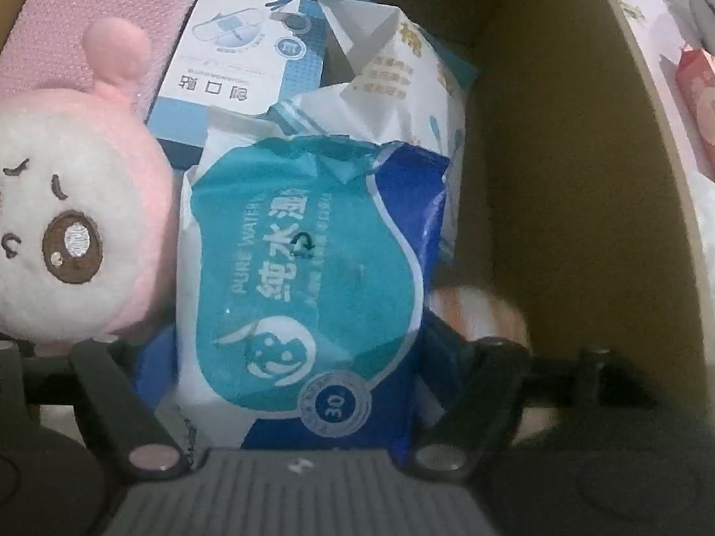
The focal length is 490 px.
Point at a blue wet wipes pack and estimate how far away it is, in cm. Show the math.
Pixel: (310, 239)
Edges: (178, 273), (422, 308)
Apparent size = sqrt((422 - 178)^2 + (308 - 273)^2) = 246 px
Physical size ≈ 6.6 cm
Distance from the camera = focal length * physical size / apparent size = 490 * 6.6 / 246 = 13.1 cm
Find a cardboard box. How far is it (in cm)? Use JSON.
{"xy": [595, 247], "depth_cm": 16.2}
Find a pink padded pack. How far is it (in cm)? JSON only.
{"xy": [42, 54], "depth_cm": 19.6}
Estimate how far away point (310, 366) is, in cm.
11.9
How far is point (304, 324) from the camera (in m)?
0.122
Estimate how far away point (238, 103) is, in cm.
20.2
